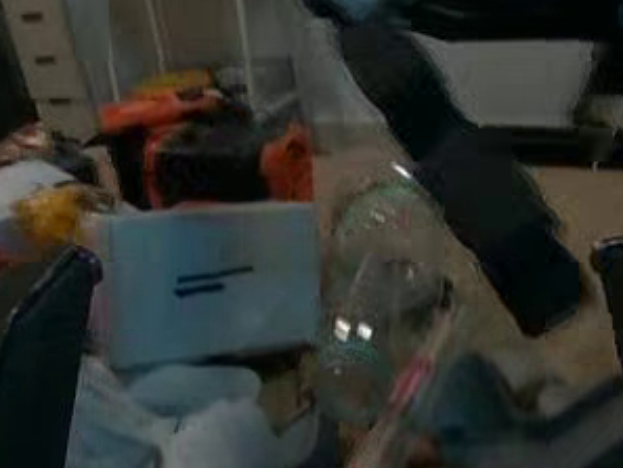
Camera distance of pixel 307,309 (mm)? 421
Please report the distance between the lens and pixel 166,152. Answer in mm. 516
What's the depth to pixel 586,420 (mm)? 315
From this vantage point, how far off is pixel 387,221 (mm)? 412
How much is the distance from pixel 307,309 to pixel 387,221 (mm)? 58
Which object lies further away from the lens, pixel 147,305 or pixel 7,290? pixel 147,305
How far away does pixel 468,397 sit from the point where this was shot (mm)? 340
Distance between pixel 147,305 and pixel 586,420 please
Answer in mm. 190
